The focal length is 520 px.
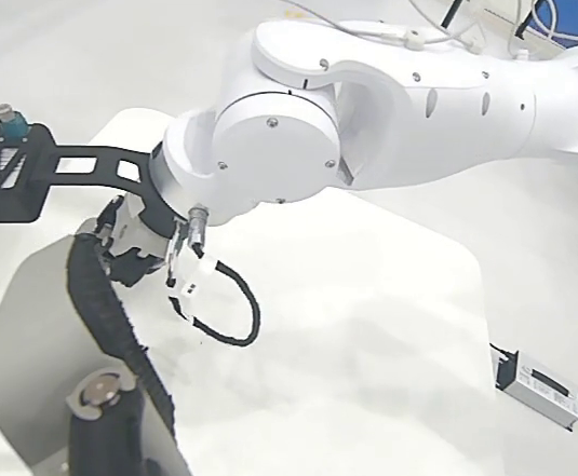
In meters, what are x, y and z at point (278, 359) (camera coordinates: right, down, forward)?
(-0.012, 0.133, 0.569)

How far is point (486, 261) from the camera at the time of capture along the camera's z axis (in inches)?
79.10

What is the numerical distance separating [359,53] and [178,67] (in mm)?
2015

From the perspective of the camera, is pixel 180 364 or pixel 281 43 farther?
pixel 180 364

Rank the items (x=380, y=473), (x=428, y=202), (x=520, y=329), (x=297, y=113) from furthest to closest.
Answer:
(x=428, y=202) → (x=520, y=329) → (x=380, y=473) → (x=297, y=113)

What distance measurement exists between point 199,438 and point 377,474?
18.1 cm

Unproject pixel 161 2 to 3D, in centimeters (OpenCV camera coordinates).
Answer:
(-57.7, -107.8, 251.4)

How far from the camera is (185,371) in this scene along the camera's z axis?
52.8 centimetres

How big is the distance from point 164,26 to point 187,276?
2.262 metres

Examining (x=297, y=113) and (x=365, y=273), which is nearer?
(x=297, y=113)

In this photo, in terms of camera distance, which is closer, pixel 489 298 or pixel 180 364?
pixel 180 364

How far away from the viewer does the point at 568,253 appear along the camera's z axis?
2.269m

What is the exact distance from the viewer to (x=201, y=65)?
2.255m

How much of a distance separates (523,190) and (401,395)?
2273mm

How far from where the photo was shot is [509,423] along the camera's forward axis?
1458mm

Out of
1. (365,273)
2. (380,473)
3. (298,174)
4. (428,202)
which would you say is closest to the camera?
(298,174)

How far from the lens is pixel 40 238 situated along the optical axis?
1.798 ft

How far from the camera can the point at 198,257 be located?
36.1cm

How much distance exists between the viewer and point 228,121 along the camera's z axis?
29.8 cm

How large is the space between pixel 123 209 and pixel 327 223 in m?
0.377

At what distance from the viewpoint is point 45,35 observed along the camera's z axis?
2.006m

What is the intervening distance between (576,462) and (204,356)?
1.414 metres

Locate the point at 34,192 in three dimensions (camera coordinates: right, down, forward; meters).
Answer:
(-0.162, -0.029, 0.361)
